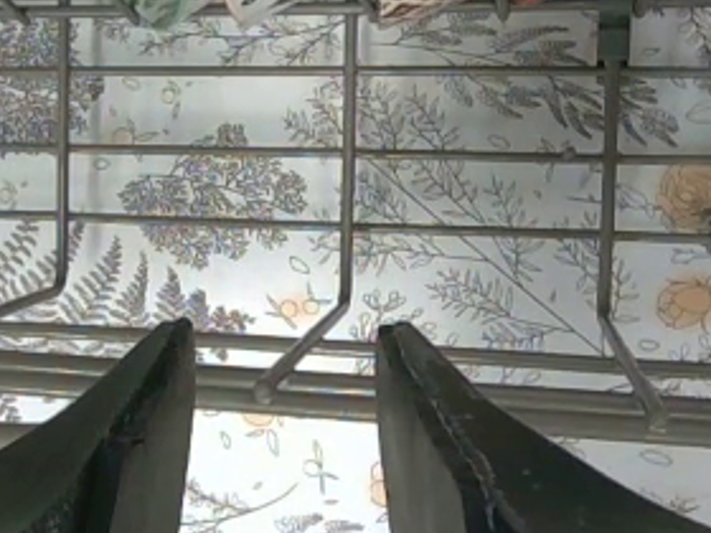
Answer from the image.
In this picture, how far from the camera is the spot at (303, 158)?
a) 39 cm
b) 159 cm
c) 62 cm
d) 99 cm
a)
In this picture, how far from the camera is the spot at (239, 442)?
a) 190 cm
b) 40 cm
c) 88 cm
b)
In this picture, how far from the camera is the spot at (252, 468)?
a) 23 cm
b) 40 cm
b)
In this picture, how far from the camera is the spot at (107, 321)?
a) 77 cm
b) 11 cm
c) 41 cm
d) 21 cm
c)
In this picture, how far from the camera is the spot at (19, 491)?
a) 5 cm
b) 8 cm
b)
